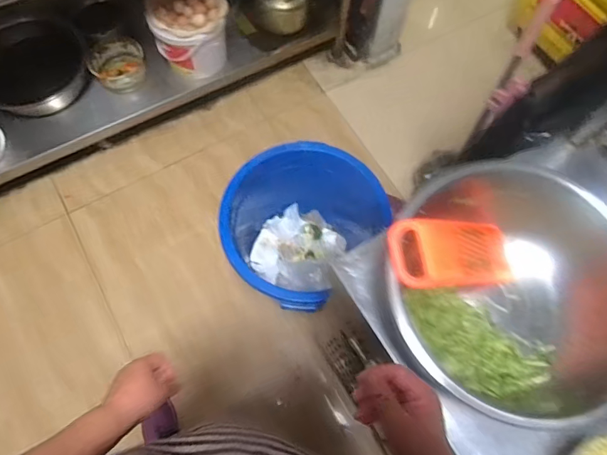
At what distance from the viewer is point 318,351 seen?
1.442 m

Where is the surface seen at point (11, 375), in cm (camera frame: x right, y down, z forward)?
(-95.5, 48.2, 139.4)

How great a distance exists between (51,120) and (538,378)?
1.666 metres

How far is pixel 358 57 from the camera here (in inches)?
69.97

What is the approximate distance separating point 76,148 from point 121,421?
144.1 cm

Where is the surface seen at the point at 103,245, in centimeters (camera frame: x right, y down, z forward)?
(-71.9, 6.4, 154.3)

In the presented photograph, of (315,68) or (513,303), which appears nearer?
(513,303)

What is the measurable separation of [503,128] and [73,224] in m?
1.440

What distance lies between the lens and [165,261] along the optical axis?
1.556m

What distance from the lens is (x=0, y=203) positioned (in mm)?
1600

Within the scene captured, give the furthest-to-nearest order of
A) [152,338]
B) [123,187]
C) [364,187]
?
[123,187] → [152,338] → [364,187]

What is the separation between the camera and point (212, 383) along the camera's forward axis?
1.410 meters

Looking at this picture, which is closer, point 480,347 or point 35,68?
point 480,347

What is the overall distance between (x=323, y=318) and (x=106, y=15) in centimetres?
159.6

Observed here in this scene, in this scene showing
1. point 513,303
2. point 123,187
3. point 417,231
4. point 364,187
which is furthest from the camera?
point 123,187

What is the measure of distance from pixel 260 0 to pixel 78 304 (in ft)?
4.133

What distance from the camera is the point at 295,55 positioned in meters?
1.772

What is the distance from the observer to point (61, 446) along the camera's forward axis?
0.407 metres

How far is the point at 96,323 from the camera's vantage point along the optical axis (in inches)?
57.00

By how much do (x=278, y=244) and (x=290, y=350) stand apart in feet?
1.211

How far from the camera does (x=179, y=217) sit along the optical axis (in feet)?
5.366

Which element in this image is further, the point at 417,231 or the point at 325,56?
the point at 325,56

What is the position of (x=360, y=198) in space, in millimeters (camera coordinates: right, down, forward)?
(159, -80, 1209)
